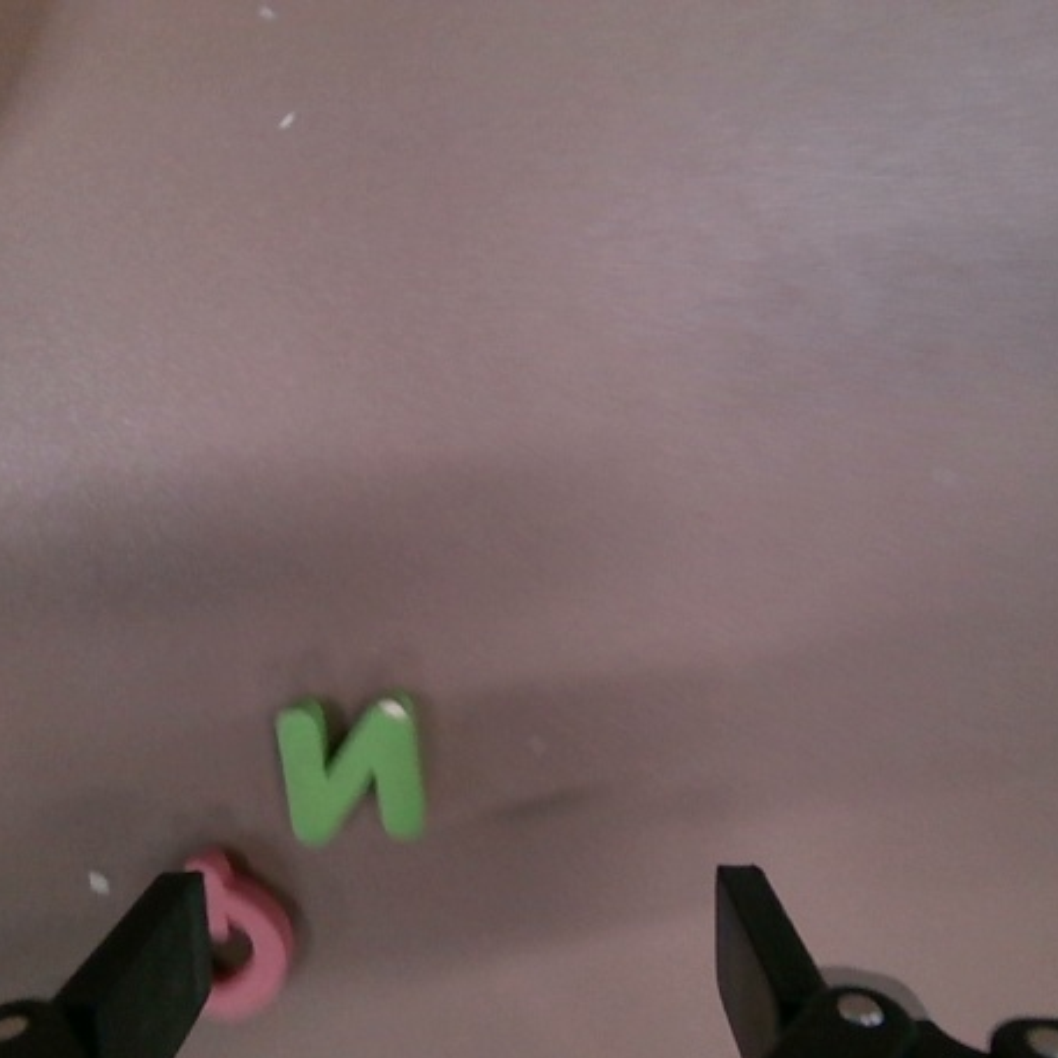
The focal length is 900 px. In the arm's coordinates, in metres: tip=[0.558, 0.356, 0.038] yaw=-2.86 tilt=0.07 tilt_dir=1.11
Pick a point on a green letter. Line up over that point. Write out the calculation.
Green letter: pixel (379, 755)
Going straight down, the gripper lands at: (480, 790)
Gap right in the image ≈ -0.022 m
Gap up in the image ≈ 0.011 m
Image right, in the arm's axes = (cos(yaw), sin(yaw)) = (cos(-2.86), sin(-2.86)) = (-0.961, -0.278)
Image up, in the arm's axes = (-sin(yaw), cos(yaw)) = (0.278, -0.961)
Move = gap right × image right + gap up × image up = -0.022 × (-0.961, -0.278) + 0.011 × (0.278, -0.961) = (0.024, -0.004) m
New position = tip + move = (0.558, 0.356) + (0.024, -0.004) = (0.582, 0.352) m
Length of the move = √(0.024² + (-0.004)²) = 0.024 m
Lined up before the move (within 0.02 m)? 0.024 ≥ 0.02, so no
